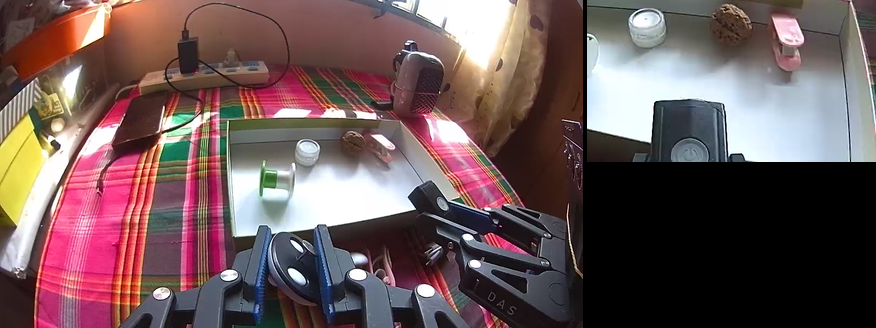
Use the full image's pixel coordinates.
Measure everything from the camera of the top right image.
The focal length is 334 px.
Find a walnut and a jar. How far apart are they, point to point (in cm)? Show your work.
Walnut: at (731, 24), depth ≈ 22.7 cm
Jar: at (648, 28), depth ≈ 23.7 cm
Difference in the image plane ≈ 5.8 cm
Depth difference = 23.7 − 22.7 = 1.0 cm
Total distance = √(difference in the image plane² + depth difference²) = √(5.8² + 1.0²) = 5.9 cm
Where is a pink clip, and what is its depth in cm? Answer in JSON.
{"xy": [788, 40], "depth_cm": 20.9}
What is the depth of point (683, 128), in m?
0.116
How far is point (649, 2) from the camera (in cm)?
27.1
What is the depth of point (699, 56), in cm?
23.9
